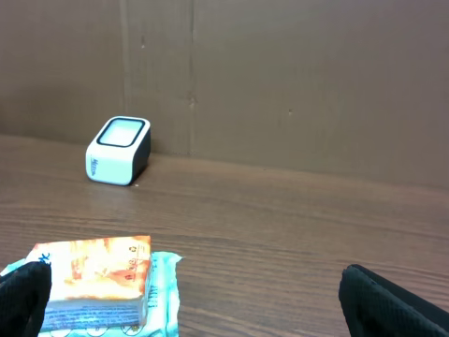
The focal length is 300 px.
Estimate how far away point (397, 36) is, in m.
0.482
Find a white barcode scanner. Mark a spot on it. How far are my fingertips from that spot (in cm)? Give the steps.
Where the fingertips would meet: at (196, 278), depth ≈ 9.5 cm
White barcode scanner: at (119, 149), depth ≈ 52.2 cm
Forward = object depth − fingertip depth = 52.2 − 9.5 = 42.7 cm
Right of the fingertips ≈ -13.3 cm
Down from the fingertips ≈ -6.6 cm
Straight-line distance = √(forward² + right² + down²) = √(42.7² + (-13.3)² + (-6.6)²) = 45.2 cm
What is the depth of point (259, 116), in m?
0.589
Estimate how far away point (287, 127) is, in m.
0.584
